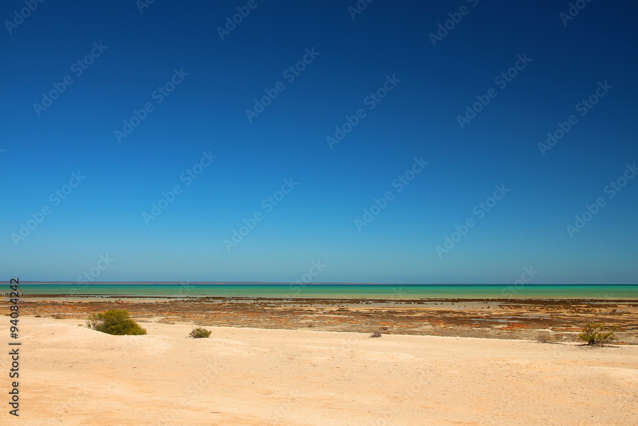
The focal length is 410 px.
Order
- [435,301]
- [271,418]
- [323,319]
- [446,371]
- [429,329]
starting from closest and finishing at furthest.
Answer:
[271,418] < [446,371] < [429,329] < [323,319] < [435,301]

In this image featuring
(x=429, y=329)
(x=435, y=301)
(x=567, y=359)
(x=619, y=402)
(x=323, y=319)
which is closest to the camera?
(x=619, y=402)

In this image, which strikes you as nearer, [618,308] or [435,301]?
[618,308]

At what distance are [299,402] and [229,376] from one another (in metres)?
3.24

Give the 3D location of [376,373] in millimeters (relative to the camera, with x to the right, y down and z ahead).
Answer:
(1722, 4776, 12344)

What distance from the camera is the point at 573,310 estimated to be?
46594 mm

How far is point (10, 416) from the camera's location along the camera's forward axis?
747 cm

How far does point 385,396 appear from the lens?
10078mm

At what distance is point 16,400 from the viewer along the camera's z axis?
8.53 m

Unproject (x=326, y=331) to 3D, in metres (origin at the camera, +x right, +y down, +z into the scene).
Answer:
(0.53, 7.90, 27.69)

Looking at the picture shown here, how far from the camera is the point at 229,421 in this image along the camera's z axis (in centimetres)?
771

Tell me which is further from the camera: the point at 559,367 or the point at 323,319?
the point at 323,319

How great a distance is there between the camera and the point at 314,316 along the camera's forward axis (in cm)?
3956

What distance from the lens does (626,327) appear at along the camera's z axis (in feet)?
96.8

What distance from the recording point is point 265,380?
37.7 ft

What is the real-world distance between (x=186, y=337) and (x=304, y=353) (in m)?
7.29

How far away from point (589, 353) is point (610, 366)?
319cm

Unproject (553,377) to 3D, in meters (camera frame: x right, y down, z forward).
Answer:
(6.64, 4.66, 11.73)

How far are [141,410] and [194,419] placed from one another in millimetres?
1285

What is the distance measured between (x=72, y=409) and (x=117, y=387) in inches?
86.6

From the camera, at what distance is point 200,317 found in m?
38.0

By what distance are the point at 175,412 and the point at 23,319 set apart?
2955 cm

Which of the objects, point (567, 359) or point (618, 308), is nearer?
point (567, 359)
